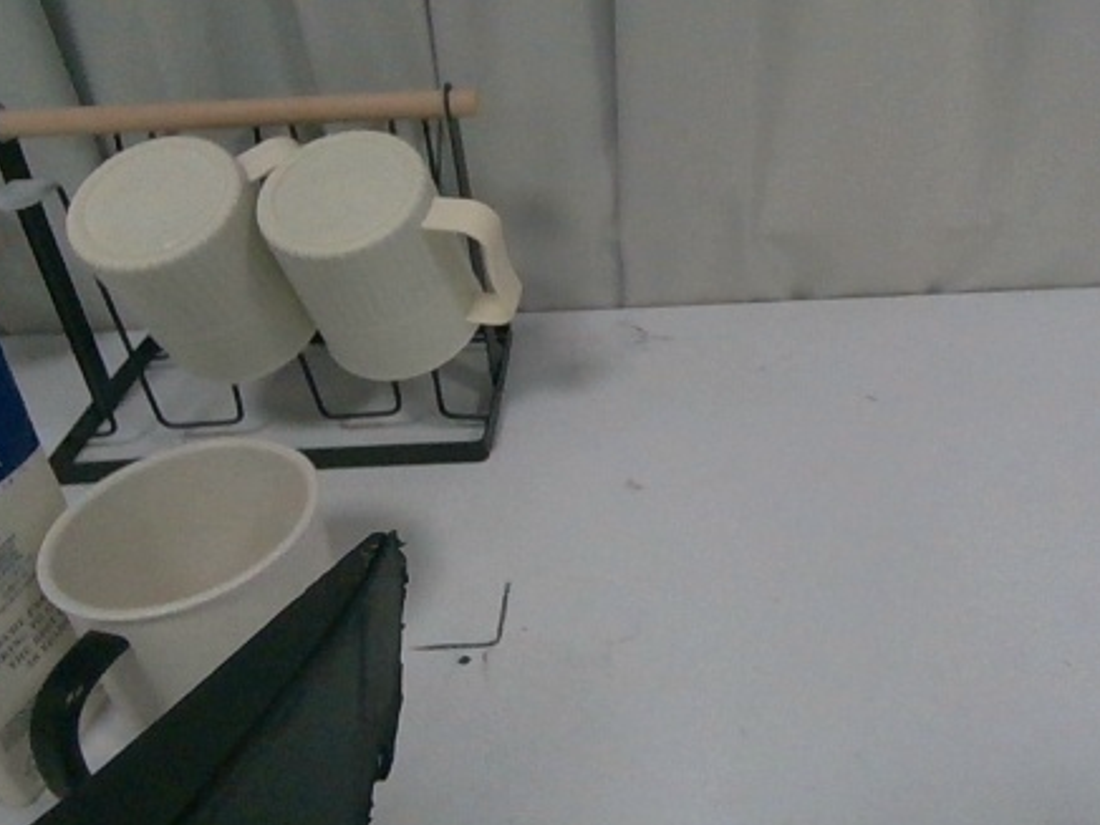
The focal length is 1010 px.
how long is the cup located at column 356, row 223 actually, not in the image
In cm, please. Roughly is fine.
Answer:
approximately 12 centimeters
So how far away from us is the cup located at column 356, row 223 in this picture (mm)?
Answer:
approximately 422 millimeters
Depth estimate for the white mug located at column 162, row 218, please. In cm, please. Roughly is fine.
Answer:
approximately 42 centimeters
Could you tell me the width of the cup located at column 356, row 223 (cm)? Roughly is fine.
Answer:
approximately 8 centimeters
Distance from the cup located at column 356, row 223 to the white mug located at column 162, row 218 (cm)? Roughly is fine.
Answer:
approximately 8 centimeters
